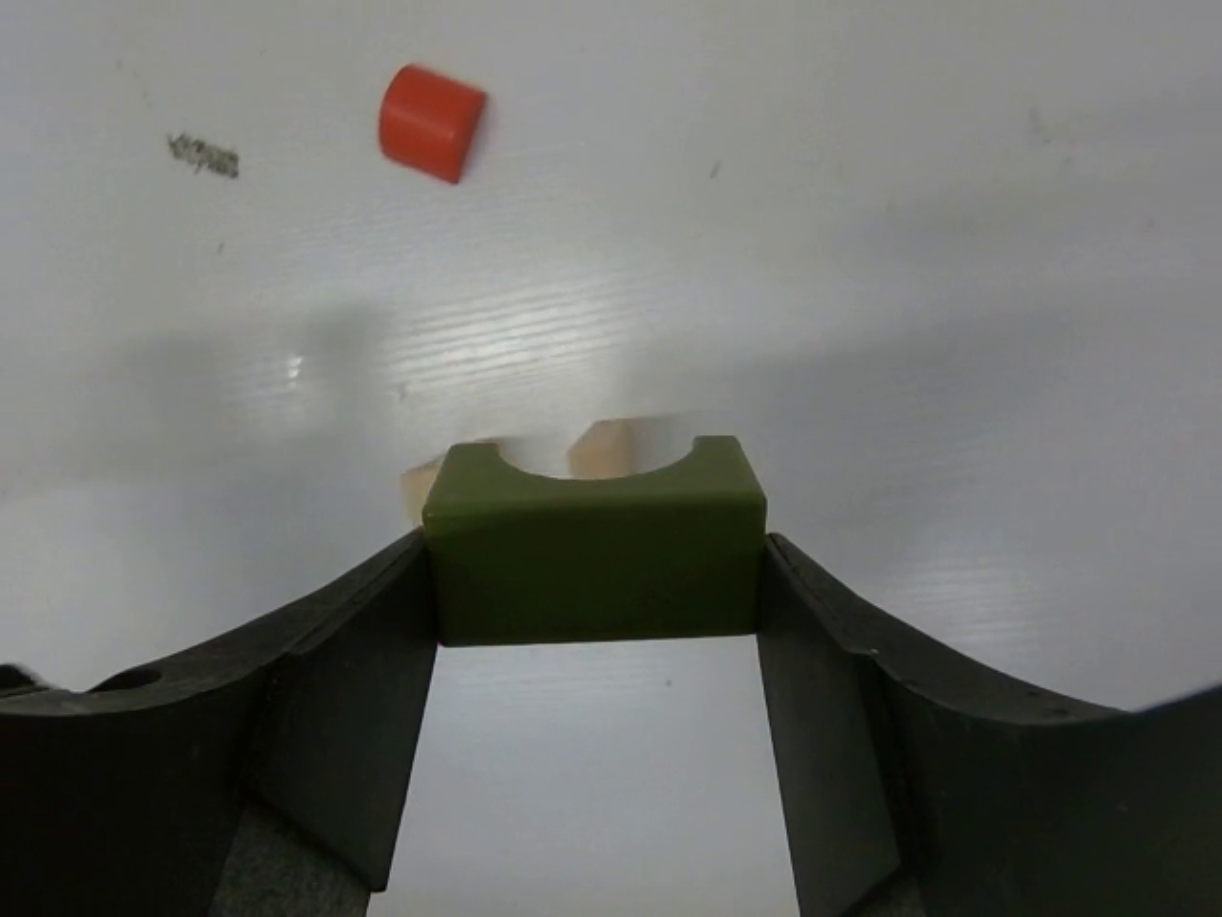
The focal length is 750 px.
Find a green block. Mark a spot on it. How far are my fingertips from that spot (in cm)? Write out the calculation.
Where the fingertips would meet: pixel (598, 549), depth ≈ 14.9 cm
Green block: pixel (642, 554), depth ≈ 13.1 cm
Forward = object depth − fingertip depth = 13.1 − 14.9 = -1.8 cm
Right of the fingertips ≈ 0.8 cm
Down from the fingertips ≈ -0.1 cm
Distance = √(forward² + right² + down²) = √((-1.8)² + 0.8² + (-0.1)²) = 2.0 cm
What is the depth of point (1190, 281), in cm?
27.5
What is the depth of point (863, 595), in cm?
30.8
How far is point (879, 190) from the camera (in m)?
0.279
